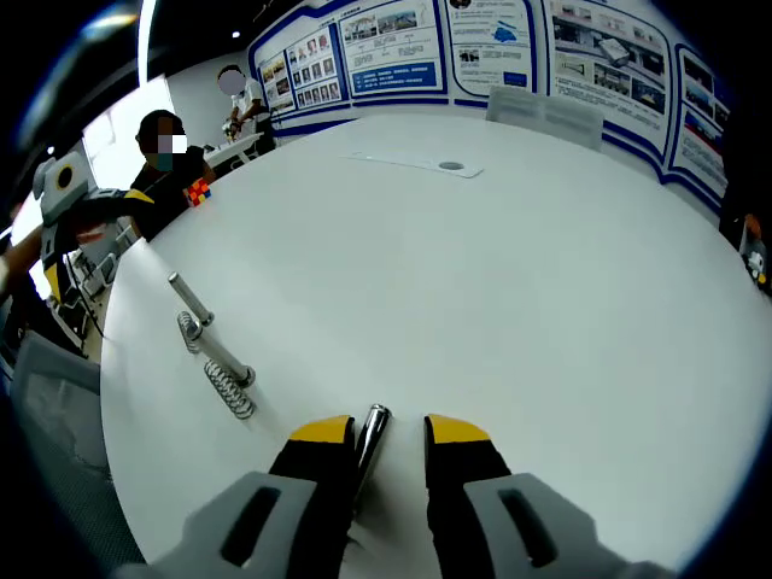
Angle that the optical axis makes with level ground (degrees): 45
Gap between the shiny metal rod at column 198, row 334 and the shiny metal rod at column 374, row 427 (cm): 8
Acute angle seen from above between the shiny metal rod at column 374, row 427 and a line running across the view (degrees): 70
